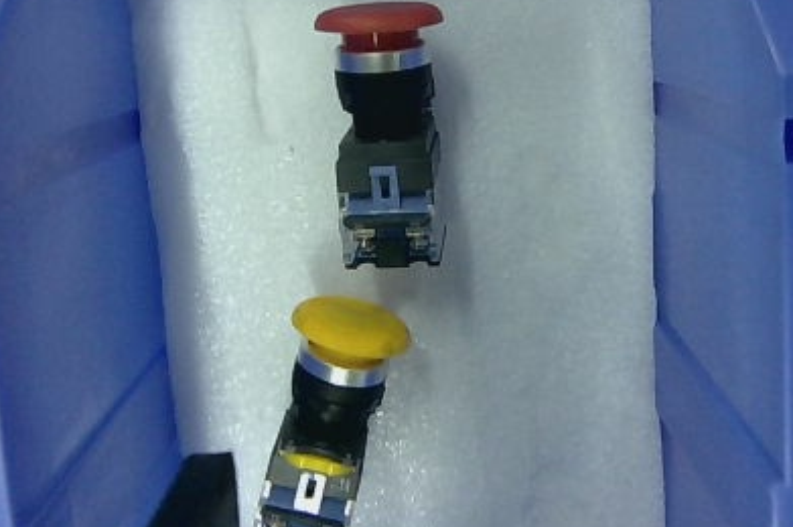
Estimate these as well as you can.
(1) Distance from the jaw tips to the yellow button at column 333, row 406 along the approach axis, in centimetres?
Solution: 12.9
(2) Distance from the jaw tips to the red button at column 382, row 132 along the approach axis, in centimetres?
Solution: 12.8
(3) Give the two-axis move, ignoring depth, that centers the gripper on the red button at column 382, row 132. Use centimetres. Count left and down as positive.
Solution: [+3.2, -4.4]
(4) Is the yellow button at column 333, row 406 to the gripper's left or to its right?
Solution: left
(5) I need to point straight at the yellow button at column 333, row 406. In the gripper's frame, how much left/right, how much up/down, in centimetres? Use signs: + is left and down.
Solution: [+4.8, +4.2]
